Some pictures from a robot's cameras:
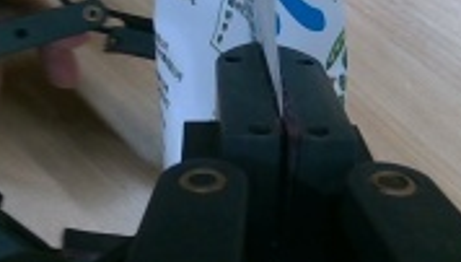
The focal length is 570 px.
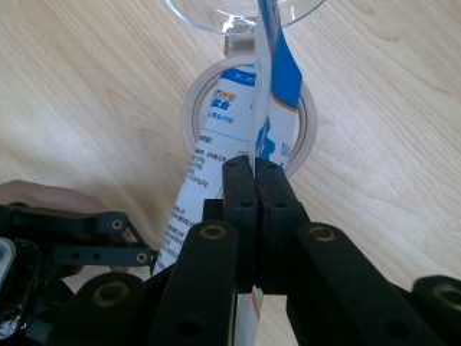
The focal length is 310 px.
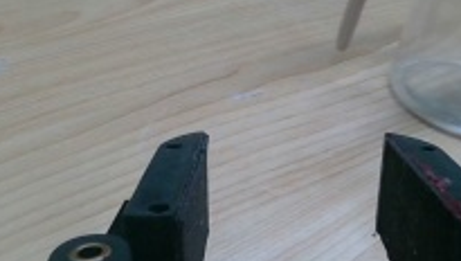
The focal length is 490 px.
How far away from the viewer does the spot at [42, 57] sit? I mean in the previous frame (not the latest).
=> 0.271m
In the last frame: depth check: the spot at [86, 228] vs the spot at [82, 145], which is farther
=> The spot at [82, 145]
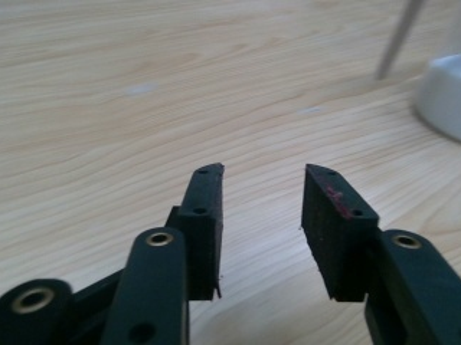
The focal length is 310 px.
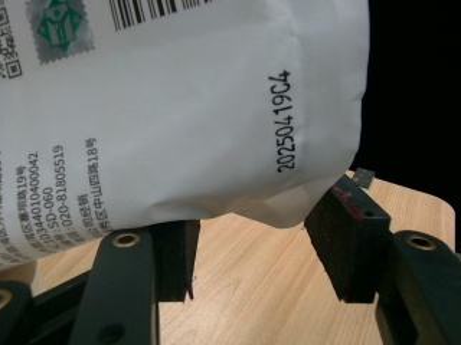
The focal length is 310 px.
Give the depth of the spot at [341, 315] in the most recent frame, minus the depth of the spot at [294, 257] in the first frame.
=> 0.118m
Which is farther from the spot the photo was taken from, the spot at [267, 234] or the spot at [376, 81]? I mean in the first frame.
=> The spot at [376, 81]
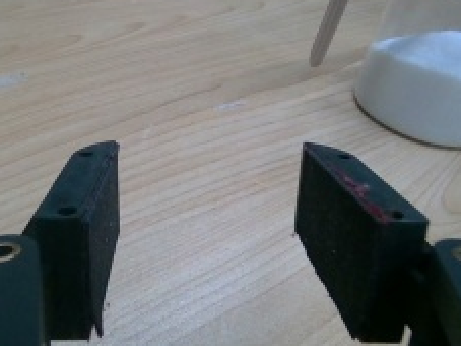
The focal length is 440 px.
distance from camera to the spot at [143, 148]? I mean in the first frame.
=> 0.265m
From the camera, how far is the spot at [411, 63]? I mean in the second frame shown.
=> 0.281m
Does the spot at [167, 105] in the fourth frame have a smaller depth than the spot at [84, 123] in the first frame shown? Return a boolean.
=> True
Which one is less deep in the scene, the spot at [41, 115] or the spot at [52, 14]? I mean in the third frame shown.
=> The spot at [41, 115]
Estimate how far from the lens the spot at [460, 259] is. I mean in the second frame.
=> 0.278m
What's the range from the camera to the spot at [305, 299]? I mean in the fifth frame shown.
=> 0.214m
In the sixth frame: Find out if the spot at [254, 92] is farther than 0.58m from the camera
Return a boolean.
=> False
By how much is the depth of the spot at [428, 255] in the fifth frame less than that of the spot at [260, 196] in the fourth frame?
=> 0.100m
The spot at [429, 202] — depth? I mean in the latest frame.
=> 0.212m
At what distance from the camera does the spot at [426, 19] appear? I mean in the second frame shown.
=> 0.283m
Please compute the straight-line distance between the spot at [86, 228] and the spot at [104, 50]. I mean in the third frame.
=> 0.117m
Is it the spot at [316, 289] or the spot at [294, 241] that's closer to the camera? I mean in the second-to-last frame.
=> The spot at [316, 289]
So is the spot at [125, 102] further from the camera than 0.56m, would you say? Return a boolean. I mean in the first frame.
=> False
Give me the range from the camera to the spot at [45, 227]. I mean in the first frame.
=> 0.271m
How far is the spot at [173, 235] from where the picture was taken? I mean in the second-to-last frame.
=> 0.073m
